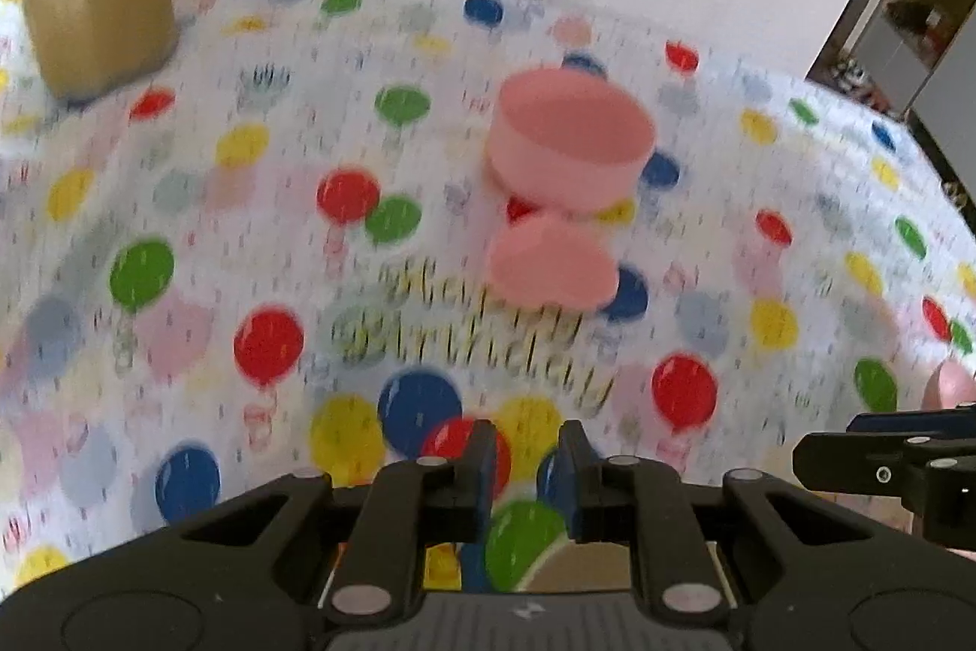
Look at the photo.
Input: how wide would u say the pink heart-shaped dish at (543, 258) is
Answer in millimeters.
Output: 78 mm
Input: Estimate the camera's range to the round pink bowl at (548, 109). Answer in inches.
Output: 15.2 in
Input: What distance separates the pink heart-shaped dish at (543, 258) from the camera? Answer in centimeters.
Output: 33.0 cm
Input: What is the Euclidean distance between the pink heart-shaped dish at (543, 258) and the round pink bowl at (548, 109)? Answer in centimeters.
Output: 12.4 cm
